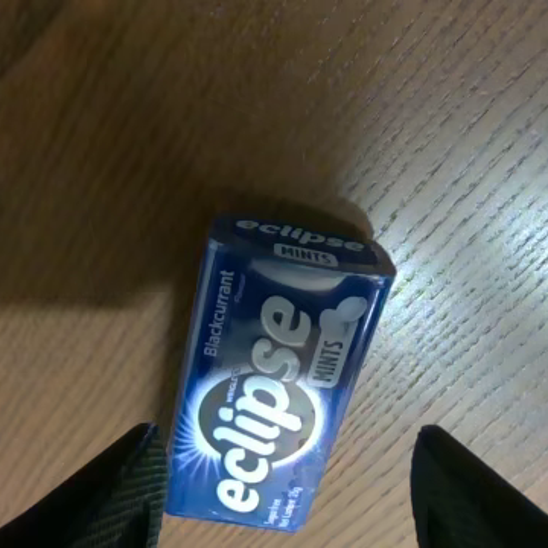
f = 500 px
Q1. Do the fingers need to come up or go down in the wrist cam's view to aim at the blue Eclipse box at (293, 286)? Tell me briefly.
A1. Up, in the camera frame.

Q2. How much distance separates the camera from the blue Eclipse box at (293, 286) in m? Tell me briefly.
A2. Estimated at 0.099 m.

